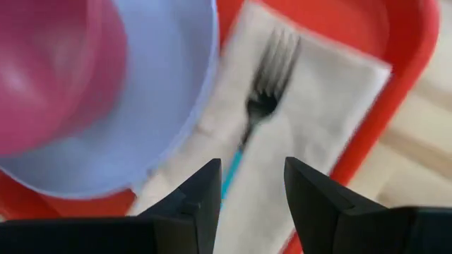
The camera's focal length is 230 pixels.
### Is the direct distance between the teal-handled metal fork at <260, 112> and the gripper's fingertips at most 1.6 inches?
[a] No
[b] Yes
a

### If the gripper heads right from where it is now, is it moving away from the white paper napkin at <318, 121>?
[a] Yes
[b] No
b

